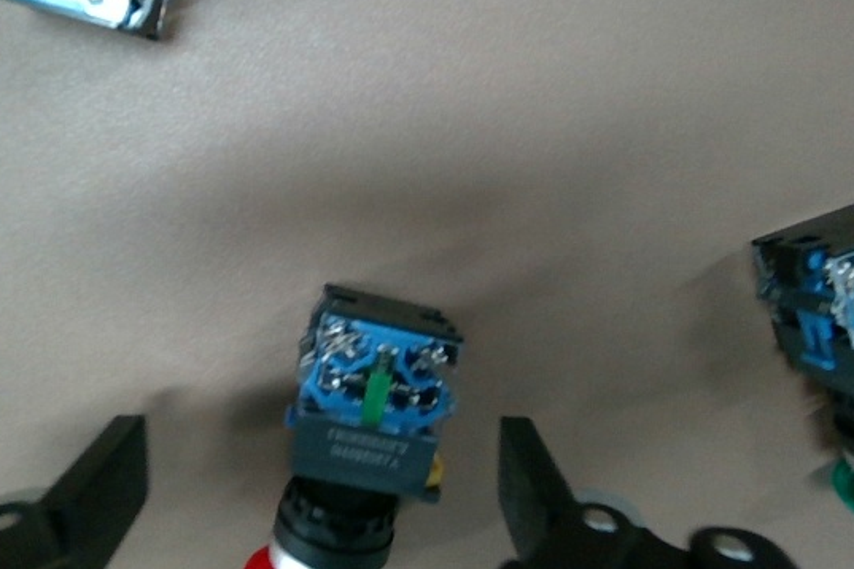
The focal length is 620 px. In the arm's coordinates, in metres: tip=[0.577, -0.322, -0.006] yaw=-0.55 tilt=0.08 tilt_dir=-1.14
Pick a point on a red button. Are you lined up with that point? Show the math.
Red button: pixel (366, 433)
Where the gripper would land: (324, 432)
Gap right in the picture ≈ 0.010 m
Gap up in the picture ≈ 0.012 m
Picture right, in the arm's axes = (cos(yaw), sin(yaw)) = (cos(-0.55), sin(-0.55)) = (0.853, -0.523)
Picture up, in the arm's axes = (-sin(yaw), cos(yaw)) = (0.523, 0.853)
Move = gap right × picture right + gap up × picture up = 0.010 × (0.853, -0.523) + 0.012 × (0.523, 0.853) = (0.015, 0.005) m
Target = tip + move = (0.577, -0.322) + (0.015, 0.005) = (0.592, -0.317) m
Distance to move = √(0.015² + 0.005²) = 0.016 m
Lined up (within 0.02 m)? 0.016 < 0.02, so yes
